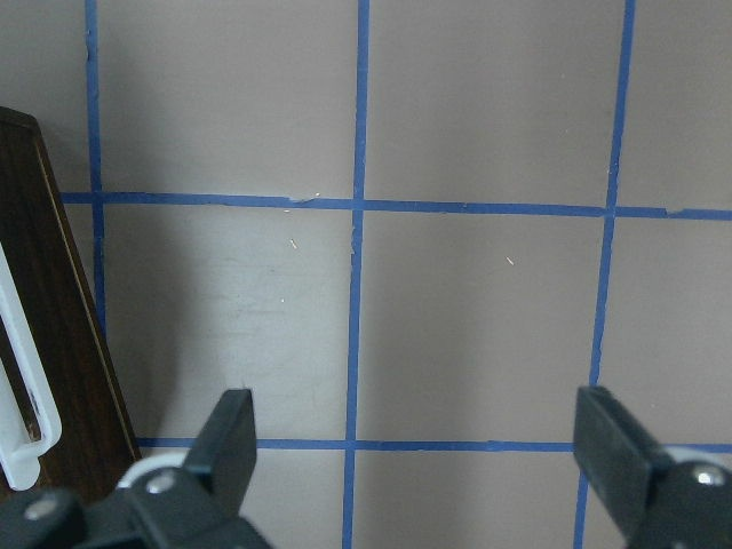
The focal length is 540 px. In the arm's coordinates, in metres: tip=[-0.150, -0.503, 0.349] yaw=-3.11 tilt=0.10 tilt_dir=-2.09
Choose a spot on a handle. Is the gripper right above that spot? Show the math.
Handle: pixel (18, 452)
Where the gripper would land: (376, 270)
Error right in the picture ≈ -0.232 m
Error up in the picture ≈ -0.093 m
Picture right, in the arm's axes = (cos(yaw), sin(yaw)) = (cos(-3.11), sin(-3.11)) = (-1.000, -0.032)
Picture up, in the arm's axes = (-sin(yaw), cos(yaw)) = (0.032, -1.000)
Move = error right × picture right + error up × picture up = -0.232 × (-1.000, -0.032) + (-0.093) × (0.032, -1.000) = (0.229, 0.100) m
New position = tip + move = (-0.150, -0.503) + (0.229, 0.100) = (0.079, -0.403) m
Distance to move = √(0.229² + 0.100²) = 0.250 m
Lined up (within 0.02 m)? 0.250 ≥ 0.02, so no
